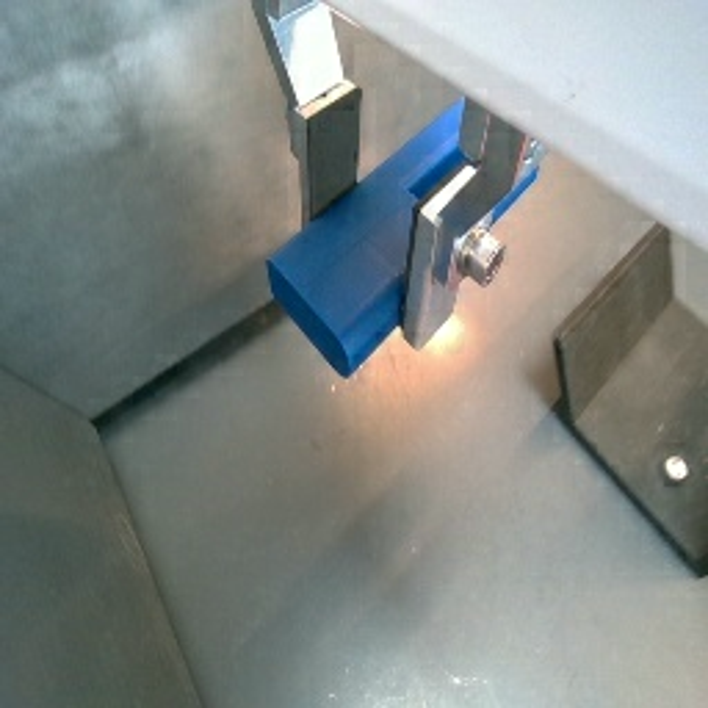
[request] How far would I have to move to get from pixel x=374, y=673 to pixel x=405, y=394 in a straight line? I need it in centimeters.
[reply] 10.7 cm
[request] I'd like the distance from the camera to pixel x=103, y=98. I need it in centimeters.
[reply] 20.9 cm
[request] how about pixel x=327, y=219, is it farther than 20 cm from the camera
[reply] nope
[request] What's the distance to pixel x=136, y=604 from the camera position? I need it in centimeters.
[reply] 17.2 cm
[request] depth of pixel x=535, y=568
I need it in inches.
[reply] 8.1 in
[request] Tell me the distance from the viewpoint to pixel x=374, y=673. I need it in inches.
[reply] 7.2 in
